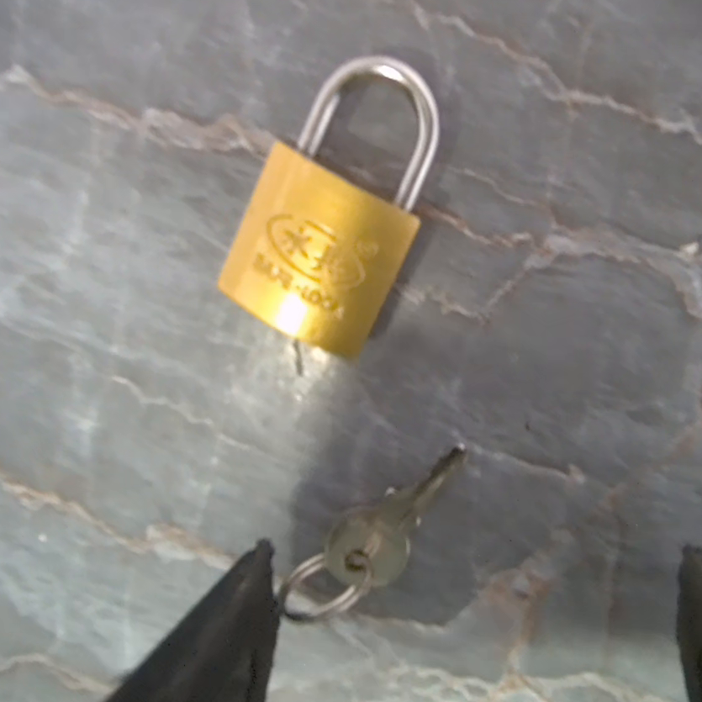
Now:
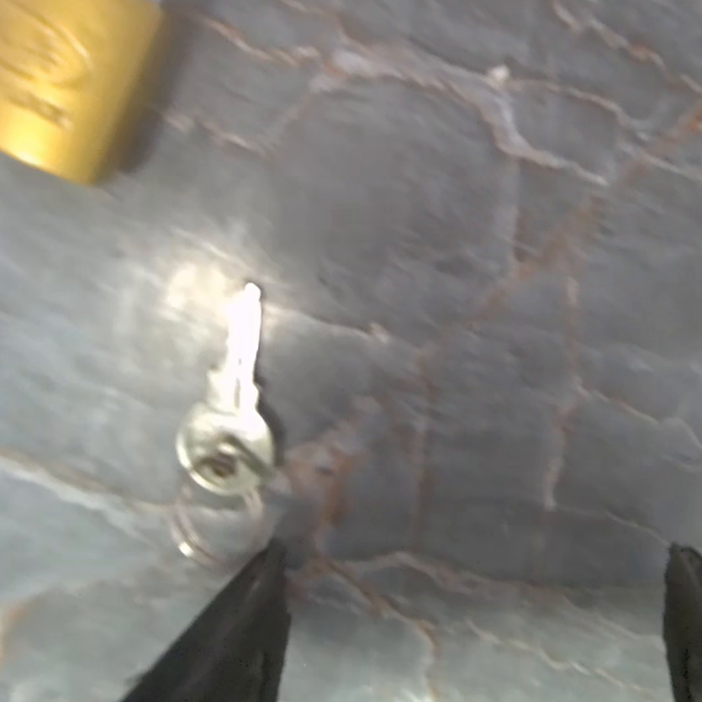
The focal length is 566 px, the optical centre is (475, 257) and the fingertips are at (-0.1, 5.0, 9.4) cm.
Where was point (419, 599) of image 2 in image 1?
out of view
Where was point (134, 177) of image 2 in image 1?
[376, 342]
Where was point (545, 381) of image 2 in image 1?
out of view
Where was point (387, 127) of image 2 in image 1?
[588, 296]
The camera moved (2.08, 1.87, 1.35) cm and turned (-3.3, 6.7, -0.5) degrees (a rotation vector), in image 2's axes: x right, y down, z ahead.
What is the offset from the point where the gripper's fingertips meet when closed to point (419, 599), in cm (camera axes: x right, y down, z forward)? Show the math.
Same point in image 1: out of view, so can't triangulate
Depth ~ 10.0 cm
Right of the camera ~ -1.0 cm
Down from the camera ~ 5.7 cm
Offset = (right, down, depth) - fingertips = (-1.0, 5.7, 10.0) - (-0.1, 5.0, 9.4) = (-0.9, 0.7, 0.6) cm
If I closed now, would that point be between the fingertips? yes
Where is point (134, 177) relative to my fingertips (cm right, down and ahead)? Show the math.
Same point in image 1: (376, 342)
Lens distortion: small
With the camera's turn undone = (376, 342) rotated by (3.3, -6.7, 0.5) degrees = (306, 310)
Parallax in x = 306 - 134 = 172 px
Pixels from centre = 306 - 475 = -169 px
Depth = (focal length * move right - pixels from centre * move ahead) / parallax = (566 * 2.08 - (-169) * 1.35) / 172 = (1177.28 - (-228.15)) / 172 = 1405.43 / 172 = 8.2 cm
Right of the camera = (x - centre x) * depth / focal length = (134 - 475) * 8.2 / 566 = -4.9 cm
Down from the camera = (y - centre y) * depth / focal length = (177 - 257) * 8.2 / 566 = -1.2 cm
Offset = (right, down, depth) - fingertips = (-4.9, -1.2, 8.2) - (-0.1, 5.0, 9.4) = (-4.8, -6.2, -1.2) cm
If I closed now, would that point be between the fingertips? no
